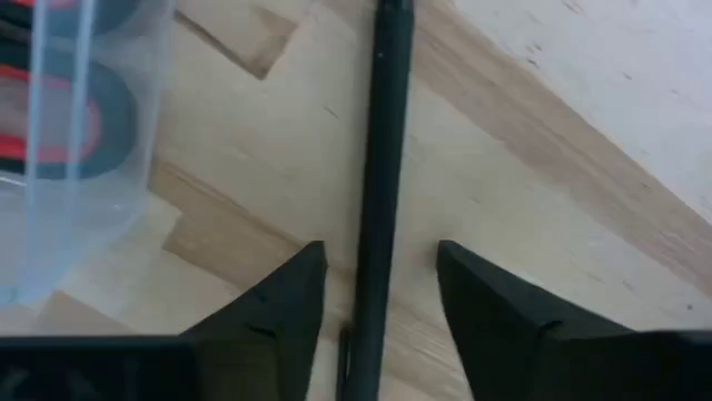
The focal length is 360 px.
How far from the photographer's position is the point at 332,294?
0.091 metres

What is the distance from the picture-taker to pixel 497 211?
90mm

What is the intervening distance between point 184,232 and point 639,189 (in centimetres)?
11.3

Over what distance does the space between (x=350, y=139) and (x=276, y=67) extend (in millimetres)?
22

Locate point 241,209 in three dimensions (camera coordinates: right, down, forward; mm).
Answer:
(-26, 2, 85)

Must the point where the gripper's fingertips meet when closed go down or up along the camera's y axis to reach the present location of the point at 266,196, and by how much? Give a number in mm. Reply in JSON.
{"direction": "up", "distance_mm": 20}

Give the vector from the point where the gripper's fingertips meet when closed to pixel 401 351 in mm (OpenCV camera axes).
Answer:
(2, 22, -11)

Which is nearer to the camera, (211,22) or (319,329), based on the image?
(211,22)

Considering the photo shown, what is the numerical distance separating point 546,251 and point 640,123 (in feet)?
0.123

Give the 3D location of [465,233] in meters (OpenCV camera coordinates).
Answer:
(0.028, 0.008, 0.093)

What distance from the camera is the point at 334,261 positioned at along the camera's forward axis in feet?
0.293

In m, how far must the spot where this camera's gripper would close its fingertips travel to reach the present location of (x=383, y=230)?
0.026

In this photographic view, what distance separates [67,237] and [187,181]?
0.099 feet

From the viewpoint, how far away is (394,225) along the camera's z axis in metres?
0.087

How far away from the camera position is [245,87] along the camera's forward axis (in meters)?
0.077

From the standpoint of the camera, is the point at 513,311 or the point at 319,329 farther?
the point at 319,329

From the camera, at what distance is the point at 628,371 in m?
0.044

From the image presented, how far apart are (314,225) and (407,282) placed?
2.8 cm

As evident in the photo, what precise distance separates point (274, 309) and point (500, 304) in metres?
0.044

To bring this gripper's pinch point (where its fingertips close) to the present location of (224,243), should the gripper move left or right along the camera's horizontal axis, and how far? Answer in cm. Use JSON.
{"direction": "left", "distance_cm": 4.2}

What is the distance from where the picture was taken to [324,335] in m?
0.094

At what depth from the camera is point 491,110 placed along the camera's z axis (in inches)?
3.24

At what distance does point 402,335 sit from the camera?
97 mm

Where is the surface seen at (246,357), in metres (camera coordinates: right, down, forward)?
(-0.014, 0.019, 0.045)
